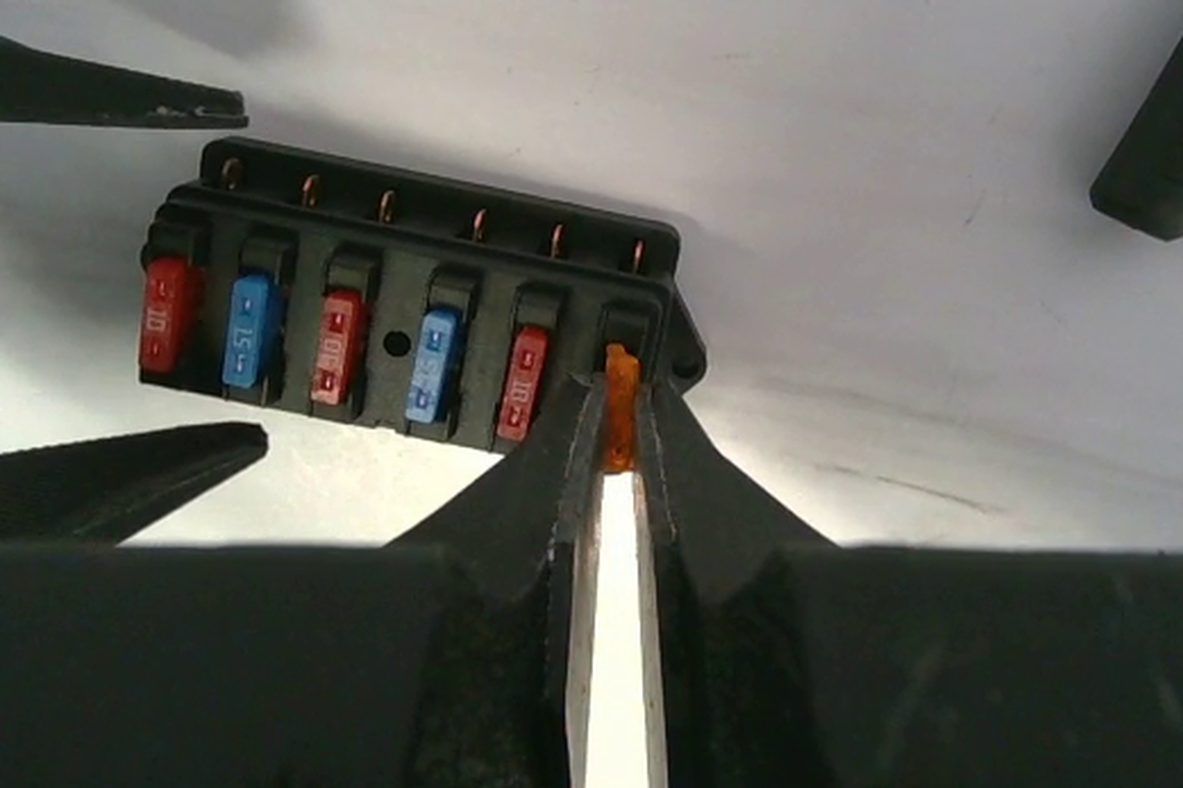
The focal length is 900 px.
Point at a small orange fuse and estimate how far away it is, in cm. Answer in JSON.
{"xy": [621, 369], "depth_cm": 15.0}
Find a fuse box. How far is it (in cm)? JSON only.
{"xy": [323, 284], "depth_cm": 15.5}
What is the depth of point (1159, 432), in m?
0.179
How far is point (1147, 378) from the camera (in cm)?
17.6
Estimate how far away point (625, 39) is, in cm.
16.2
